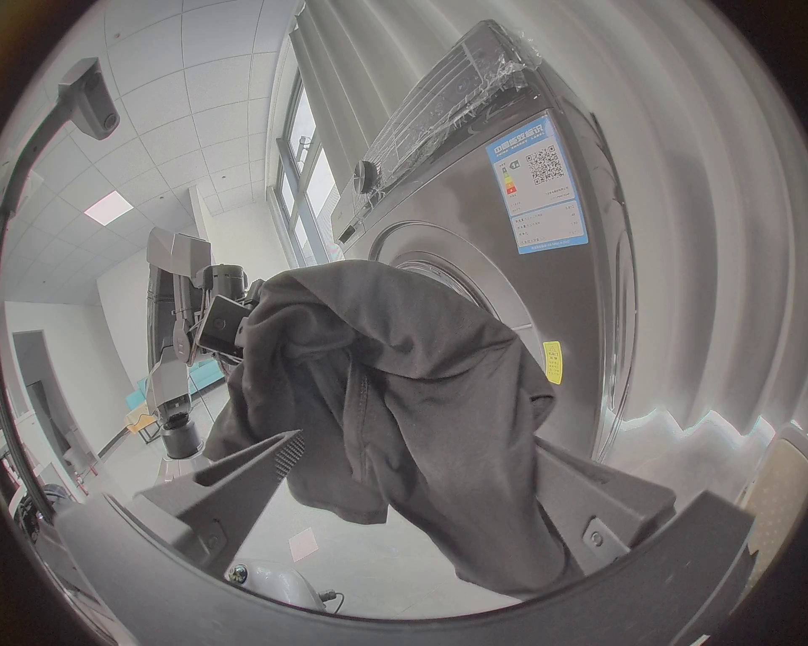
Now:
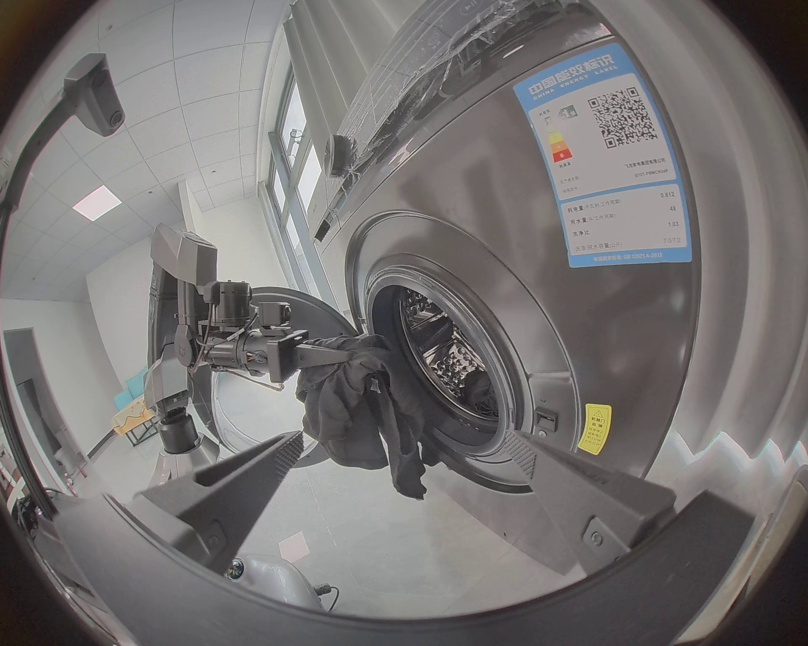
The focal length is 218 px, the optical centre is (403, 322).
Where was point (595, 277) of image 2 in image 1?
[534, 259]
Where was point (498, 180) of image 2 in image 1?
[477, 204]
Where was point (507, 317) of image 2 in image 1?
[488, 290]
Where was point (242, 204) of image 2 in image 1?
[252, 208]
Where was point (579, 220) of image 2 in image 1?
[522, 226]
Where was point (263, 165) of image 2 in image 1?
[271, 170]
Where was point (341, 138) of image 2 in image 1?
[368, 164]
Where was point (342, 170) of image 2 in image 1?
[370, 189]
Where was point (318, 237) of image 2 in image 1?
[342, 240]
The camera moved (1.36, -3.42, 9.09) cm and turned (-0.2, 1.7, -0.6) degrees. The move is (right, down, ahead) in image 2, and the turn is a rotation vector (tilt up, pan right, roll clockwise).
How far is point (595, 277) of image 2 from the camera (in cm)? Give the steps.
Match in image 1: (534, 259)
Lens distortion: too large to triangulate
Estimated depth ≈ 9.4 cm
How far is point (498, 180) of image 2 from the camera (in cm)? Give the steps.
Match in image 1: (477, 204)
Lens distortion: too large to triangulate
Estimated depth ≈ 11.5 cm
